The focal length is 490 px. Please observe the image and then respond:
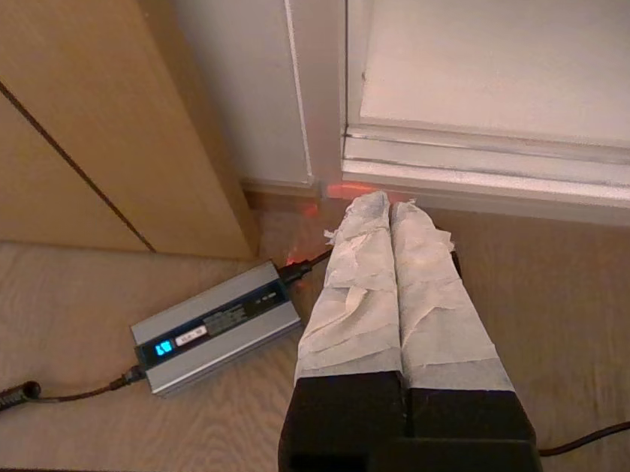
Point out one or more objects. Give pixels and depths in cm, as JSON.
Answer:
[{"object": "silver box", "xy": [217, 327], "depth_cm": 69.2}]

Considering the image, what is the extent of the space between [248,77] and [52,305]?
49.2 cm

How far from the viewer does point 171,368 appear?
0.680 m

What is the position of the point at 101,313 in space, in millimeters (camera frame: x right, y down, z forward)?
(-329, 118, 766)

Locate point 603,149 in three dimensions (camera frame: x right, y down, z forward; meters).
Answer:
(0.466, -0.141, 0.763)

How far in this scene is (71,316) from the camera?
766mm

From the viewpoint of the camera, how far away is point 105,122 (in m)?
0.458

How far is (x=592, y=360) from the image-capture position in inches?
27.18

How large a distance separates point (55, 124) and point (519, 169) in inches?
25.18

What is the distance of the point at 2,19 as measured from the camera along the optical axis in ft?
1.154

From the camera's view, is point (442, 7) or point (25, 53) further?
point (442, 7)

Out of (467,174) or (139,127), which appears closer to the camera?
(139,127)

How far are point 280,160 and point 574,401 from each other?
540 mm

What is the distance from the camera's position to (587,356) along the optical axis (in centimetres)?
69.4

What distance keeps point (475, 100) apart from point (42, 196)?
2.158ft

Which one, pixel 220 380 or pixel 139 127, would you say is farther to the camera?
pixel 220 380

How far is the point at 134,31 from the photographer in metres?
0.350

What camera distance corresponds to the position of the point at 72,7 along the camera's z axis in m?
0.334
